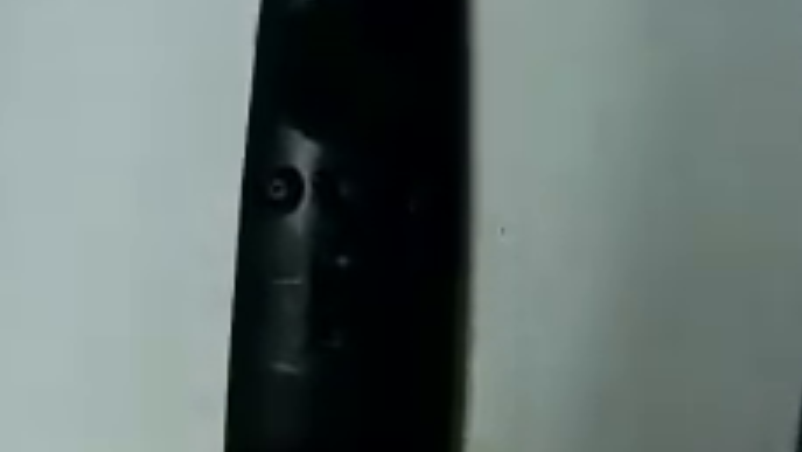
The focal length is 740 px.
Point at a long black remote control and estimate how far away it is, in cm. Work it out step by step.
Position in the image: (351, 208)
Endpoints: (239, 269), (459, 283)
Apparent size = √((459 − 239)² + (283 − 269)²) = 220 px
Physical size ≈ 3.5 cm
Depth = focal length × physical size ÷ apparent size = 740 × 3.5 ÷ 220 = 11.8 cm
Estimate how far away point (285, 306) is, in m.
0.11
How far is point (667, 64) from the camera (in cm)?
14.4
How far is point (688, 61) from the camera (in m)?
0.14
